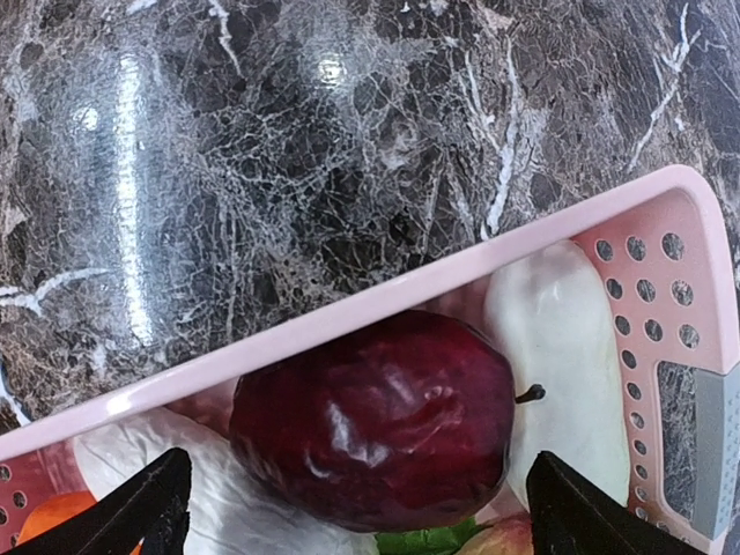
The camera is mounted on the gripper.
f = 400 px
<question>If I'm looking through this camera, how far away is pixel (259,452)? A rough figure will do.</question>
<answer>10 cm</answer>
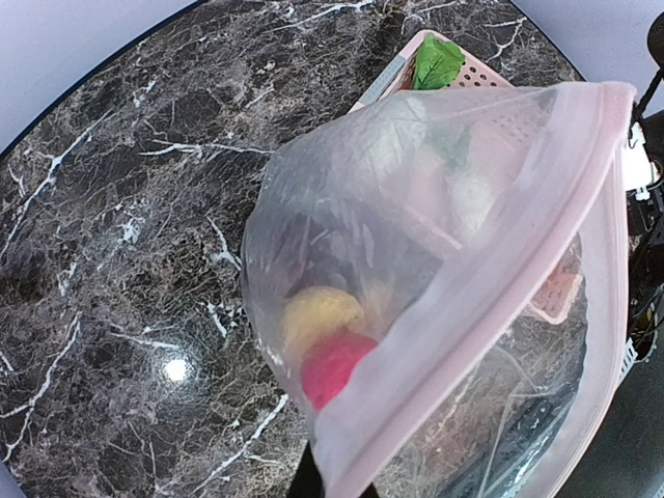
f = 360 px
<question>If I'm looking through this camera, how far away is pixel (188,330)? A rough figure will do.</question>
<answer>35 cm</answer>
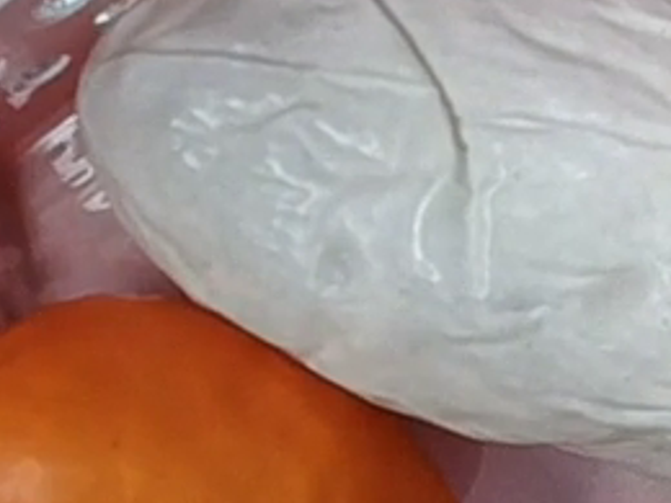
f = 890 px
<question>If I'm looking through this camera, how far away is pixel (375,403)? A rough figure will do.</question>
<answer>9 cm</answer>
